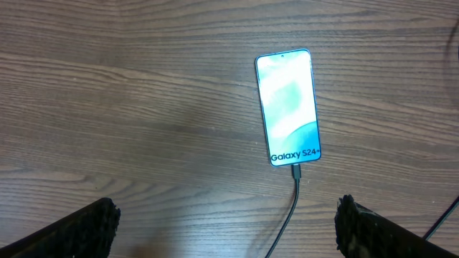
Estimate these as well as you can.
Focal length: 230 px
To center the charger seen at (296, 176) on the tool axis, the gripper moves 9.7 cm to the right and 13.9 cm down.
